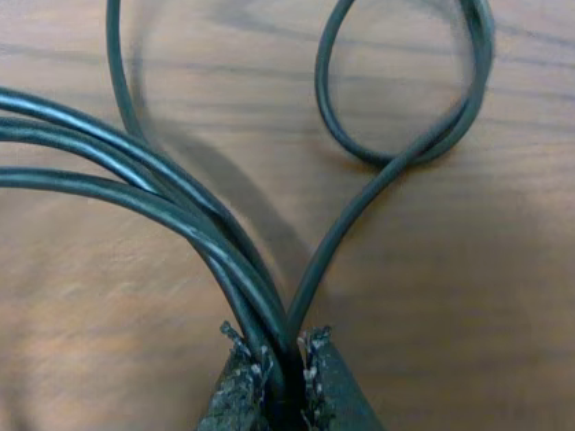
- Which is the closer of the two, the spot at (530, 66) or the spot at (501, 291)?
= spot at (501, 291)
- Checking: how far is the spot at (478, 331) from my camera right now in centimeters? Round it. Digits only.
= 13
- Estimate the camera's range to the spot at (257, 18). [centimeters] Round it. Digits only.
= 19
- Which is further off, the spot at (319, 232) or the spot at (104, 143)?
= spot at (319, 232)
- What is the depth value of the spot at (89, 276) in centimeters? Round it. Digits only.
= 13
